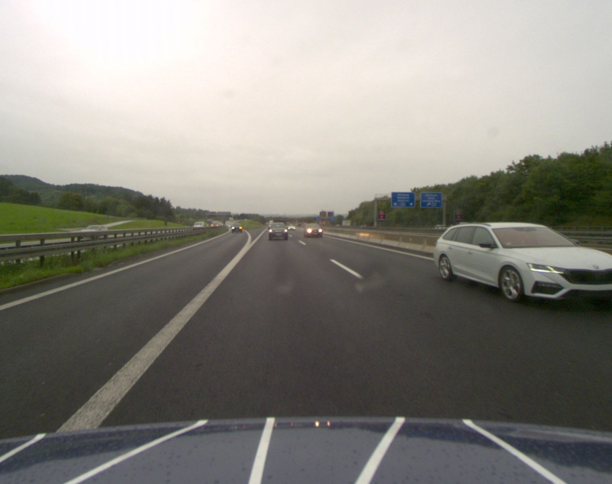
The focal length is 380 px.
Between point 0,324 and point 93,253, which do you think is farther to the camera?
point 93,253

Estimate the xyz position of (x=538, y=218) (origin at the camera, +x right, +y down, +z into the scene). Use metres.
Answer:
(38.14, -4.05, 67.63)

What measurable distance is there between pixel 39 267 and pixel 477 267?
13.4m

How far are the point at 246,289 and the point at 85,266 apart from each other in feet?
25.7

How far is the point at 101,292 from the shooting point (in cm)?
932

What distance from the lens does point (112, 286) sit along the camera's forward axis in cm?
1034

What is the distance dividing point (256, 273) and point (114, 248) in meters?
9.61

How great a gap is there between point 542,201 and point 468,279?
62.4 metres

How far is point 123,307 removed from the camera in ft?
25.4

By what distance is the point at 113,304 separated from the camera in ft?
26.0

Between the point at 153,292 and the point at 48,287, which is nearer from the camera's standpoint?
the point at 153,292

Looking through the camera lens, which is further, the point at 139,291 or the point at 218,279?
the point at 218,279

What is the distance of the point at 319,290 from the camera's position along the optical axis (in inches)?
373

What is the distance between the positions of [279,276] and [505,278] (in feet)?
20.5

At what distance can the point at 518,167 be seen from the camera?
79437 mm

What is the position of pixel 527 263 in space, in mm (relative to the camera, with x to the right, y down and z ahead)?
(4312, 413, 8070)

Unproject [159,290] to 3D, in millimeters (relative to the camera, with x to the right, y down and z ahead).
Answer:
(-3834, 1241, 9627)

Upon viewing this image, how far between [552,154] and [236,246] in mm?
65505

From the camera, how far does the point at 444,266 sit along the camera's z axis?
10.0 metres

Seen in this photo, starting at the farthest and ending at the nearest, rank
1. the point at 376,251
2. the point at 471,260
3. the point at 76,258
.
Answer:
the point at 376,251 → the point at 76,258 → the point at 471,260

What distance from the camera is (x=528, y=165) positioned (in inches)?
2962

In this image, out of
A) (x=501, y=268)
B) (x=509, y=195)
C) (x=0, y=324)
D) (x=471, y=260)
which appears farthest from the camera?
(x=509, y=195)

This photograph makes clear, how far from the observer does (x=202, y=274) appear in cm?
1248
